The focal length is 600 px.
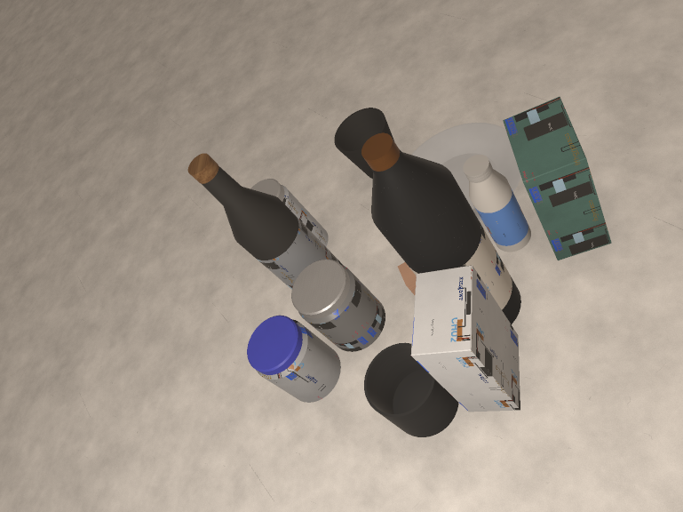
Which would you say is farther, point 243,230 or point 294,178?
point 294,178

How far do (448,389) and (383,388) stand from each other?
0.107 metres

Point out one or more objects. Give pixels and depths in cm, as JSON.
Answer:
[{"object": "bottle", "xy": [496, 204], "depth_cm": 69.5}, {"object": "box", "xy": [465, 340], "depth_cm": 54.9}, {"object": "jar", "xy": [338, 305], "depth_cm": 72.7}]

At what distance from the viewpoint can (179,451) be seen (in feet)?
2.854

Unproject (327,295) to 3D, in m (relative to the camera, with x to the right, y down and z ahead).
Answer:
(-0.017, 0.048, 0.730)

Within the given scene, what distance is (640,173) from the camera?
740mm

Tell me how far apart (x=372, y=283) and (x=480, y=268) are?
0.251 m

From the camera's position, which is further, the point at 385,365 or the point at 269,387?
the point at 269,387

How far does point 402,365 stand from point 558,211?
0.832ft

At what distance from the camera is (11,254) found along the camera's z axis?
4.712 feet

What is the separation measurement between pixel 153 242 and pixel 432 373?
0.747 m

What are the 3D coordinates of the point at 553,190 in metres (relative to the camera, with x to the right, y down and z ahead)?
(0.221, -0.068, 0.630)

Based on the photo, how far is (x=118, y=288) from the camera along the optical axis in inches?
45.32

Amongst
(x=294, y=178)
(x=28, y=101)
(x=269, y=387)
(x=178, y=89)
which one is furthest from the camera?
(x=28, y=101)

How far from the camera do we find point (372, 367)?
69.7 cm

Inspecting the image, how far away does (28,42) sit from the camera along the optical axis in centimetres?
223.9

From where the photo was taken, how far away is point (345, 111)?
1.089 metres

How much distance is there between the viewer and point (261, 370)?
72.7 centimetres
